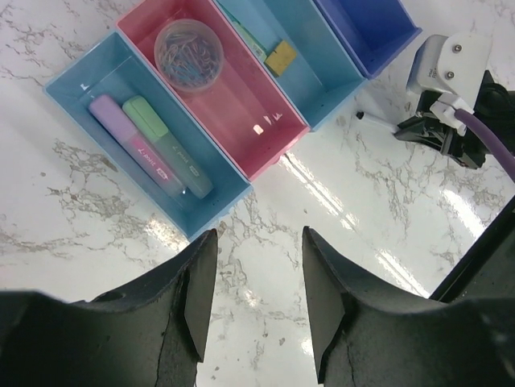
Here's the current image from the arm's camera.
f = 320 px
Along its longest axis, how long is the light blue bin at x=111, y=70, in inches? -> 6.6 in
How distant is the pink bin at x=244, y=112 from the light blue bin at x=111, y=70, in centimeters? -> 13.6 cm
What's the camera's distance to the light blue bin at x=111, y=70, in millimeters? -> 301 mm
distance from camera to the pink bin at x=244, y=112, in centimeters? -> 34.4 cm
